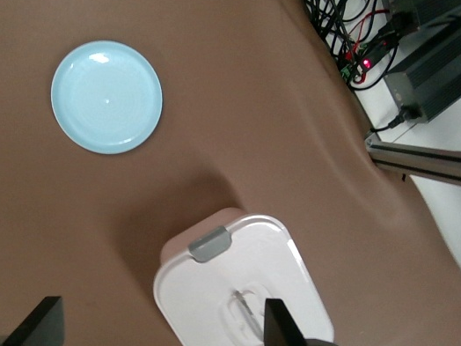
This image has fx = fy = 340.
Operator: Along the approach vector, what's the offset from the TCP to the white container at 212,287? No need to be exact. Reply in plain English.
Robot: The forward distance from the fingertips along the gripper's axis to the white container at 212,287 is 37 cm.
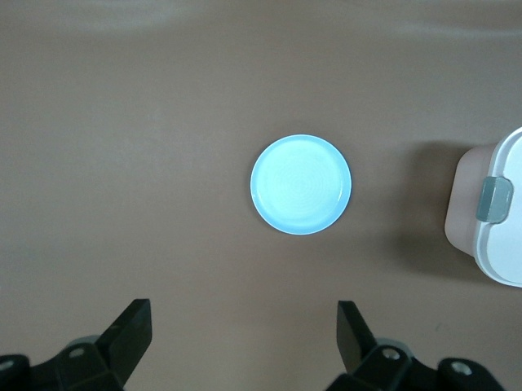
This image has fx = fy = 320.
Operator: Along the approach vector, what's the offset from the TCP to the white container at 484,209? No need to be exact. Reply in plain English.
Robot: The forward distance from the fingertips along the gripper's axis to the white container at 484,209 is 29 cm.
